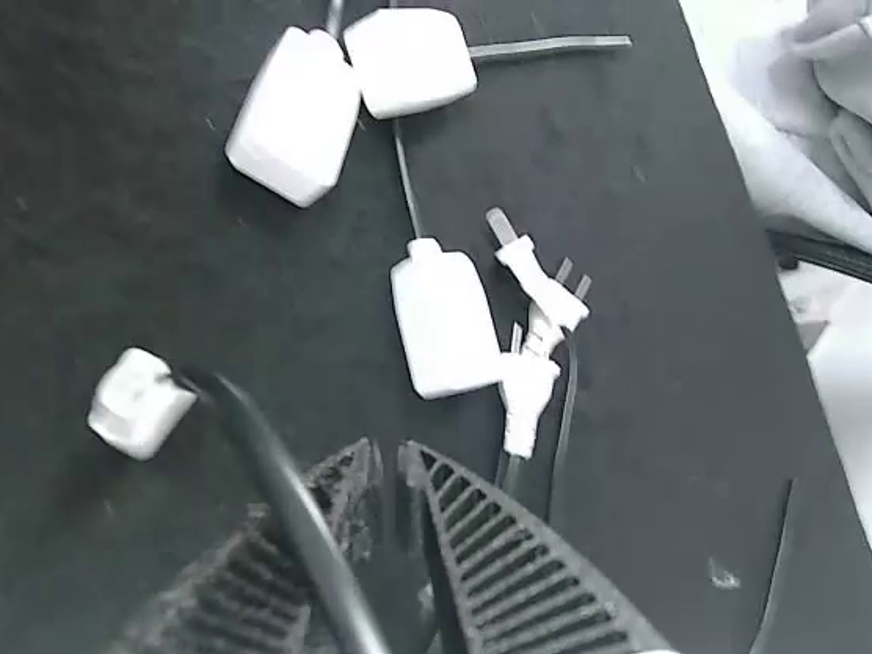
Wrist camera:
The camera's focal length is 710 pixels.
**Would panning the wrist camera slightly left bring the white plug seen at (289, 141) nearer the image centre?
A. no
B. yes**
B. yes

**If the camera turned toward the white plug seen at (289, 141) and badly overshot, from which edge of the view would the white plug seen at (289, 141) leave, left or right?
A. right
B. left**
A. right

